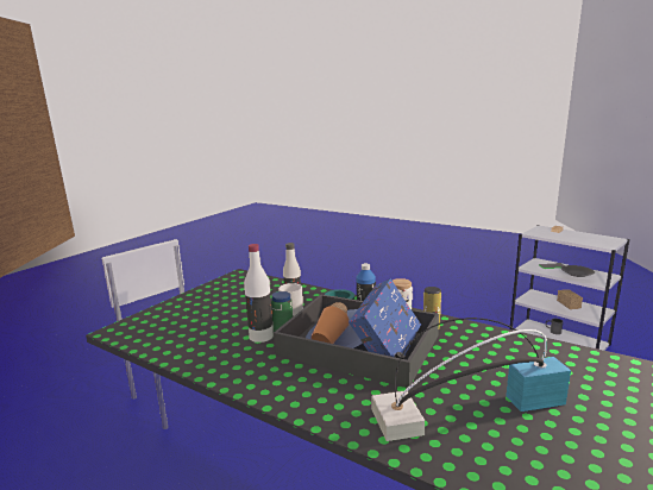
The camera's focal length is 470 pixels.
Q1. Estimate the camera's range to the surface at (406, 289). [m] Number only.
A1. 1.55

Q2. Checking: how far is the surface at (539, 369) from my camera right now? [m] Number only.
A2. 1.09

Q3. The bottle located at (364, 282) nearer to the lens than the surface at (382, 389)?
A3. No.

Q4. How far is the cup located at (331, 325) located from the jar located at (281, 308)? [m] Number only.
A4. 0.18

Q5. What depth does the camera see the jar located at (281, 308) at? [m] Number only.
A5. 1.45

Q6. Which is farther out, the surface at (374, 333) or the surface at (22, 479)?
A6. surface at (22, 479)

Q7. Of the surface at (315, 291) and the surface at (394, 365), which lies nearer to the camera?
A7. surface at (394, 365)

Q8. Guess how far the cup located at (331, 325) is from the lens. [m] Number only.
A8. 1.36

